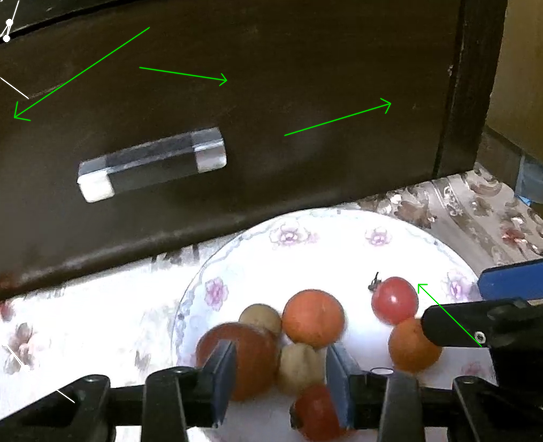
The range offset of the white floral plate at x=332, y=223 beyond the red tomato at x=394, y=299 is 4.9 cm.
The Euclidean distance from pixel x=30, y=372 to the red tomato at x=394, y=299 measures 23.8 cm.
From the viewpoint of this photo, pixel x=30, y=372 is 21.7 cm away.
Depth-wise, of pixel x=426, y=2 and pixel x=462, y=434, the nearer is pixel x=462, y=434.
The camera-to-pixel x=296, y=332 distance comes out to 20.8 cm.
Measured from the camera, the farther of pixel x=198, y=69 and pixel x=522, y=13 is pixel x=522, y=13.
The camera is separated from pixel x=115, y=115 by 21.4 cm.
